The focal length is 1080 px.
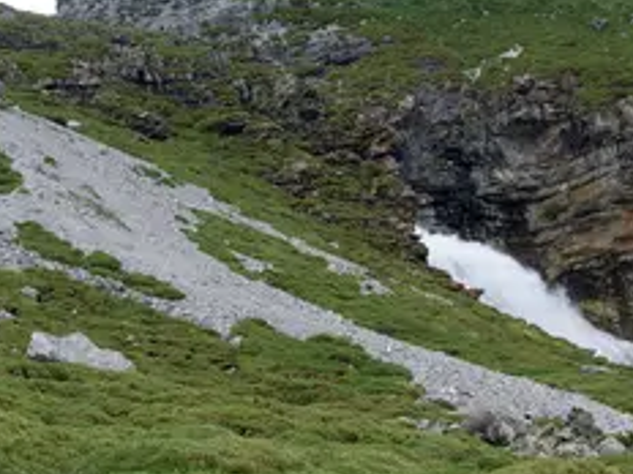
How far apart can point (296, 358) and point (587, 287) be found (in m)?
35.6

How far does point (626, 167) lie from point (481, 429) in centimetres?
4481

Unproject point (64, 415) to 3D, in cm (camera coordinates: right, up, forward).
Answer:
(-599, -422, 2599)

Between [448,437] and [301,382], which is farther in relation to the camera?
[301,382]

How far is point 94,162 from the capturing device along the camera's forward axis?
67606 mm

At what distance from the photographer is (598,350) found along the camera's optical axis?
2475 inches

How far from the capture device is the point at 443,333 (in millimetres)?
48785

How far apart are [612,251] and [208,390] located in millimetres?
44121

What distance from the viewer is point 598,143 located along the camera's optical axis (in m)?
74.7

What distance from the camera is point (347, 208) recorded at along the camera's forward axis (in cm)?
7395

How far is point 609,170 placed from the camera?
240ft

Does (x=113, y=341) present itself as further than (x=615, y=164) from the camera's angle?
No

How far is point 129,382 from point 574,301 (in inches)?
1781

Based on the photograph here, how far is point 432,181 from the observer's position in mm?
79192

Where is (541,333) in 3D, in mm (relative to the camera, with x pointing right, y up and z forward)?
(11997, -5119, 57701)

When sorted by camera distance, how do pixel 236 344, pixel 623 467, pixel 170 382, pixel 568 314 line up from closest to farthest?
pixel 623 467
pixel 170 382
pixel 236 344
pixel 568 314

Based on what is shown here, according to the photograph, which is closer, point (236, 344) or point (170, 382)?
point (170, 382)

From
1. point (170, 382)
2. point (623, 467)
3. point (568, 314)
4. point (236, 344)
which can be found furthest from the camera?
point (568, 314)

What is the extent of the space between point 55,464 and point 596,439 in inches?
716

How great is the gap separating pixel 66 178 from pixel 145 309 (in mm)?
20898

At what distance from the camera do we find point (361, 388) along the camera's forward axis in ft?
125

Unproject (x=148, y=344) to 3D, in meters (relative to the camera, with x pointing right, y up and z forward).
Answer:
(-5.96, -3.80, 38.69)

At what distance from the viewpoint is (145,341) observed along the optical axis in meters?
39.0
